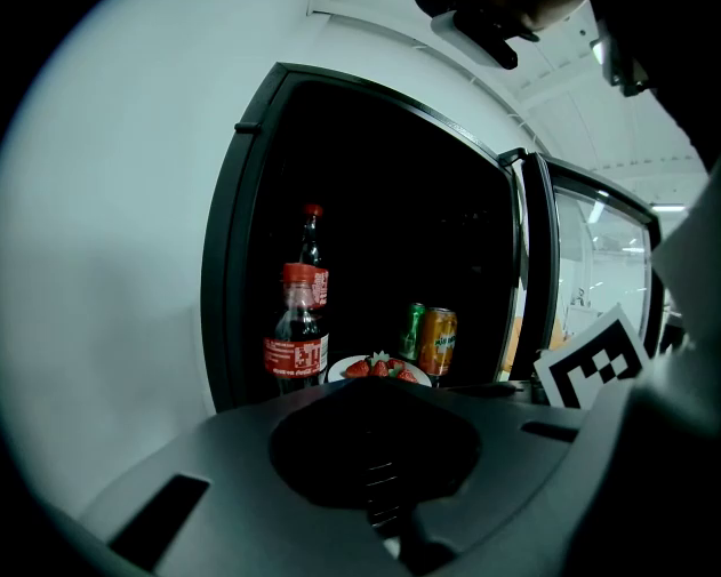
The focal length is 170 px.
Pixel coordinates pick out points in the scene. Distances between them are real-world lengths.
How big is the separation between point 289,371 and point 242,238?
0.107 meters

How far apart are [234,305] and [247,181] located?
0.299ft

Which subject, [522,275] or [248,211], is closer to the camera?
[248,211]

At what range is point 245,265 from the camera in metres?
0.107

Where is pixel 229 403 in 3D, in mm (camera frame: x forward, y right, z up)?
(106, -108, -95)

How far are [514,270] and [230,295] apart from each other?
0.342 m

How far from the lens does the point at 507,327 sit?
213 mm

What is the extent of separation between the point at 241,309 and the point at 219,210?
73 millimetres

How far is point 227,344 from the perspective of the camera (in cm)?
10.5

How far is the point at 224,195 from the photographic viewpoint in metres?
0.097

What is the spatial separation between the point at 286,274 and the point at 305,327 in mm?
47

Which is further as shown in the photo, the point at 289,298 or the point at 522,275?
the point at 522,275

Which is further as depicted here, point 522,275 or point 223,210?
point 522,275

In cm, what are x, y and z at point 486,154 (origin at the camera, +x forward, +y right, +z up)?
(17.8, 18.2, 19.4)

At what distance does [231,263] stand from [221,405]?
11.7cm

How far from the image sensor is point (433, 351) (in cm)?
25.9

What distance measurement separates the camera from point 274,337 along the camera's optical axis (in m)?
0.126

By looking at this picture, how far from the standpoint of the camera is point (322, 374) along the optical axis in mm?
147

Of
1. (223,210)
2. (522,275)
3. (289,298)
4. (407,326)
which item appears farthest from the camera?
(407,326)

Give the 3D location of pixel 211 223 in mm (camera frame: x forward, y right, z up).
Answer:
(96, -106, 46)

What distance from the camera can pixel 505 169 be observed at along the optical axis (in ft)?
0.645

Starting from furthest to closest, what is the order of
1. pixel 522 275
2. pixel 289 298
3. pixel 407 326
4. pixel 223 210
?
pixel 407 326
pixel 522 275
pixel 289 298
pixel 223 210

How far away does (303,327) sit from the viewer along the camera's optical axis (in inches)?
5.35
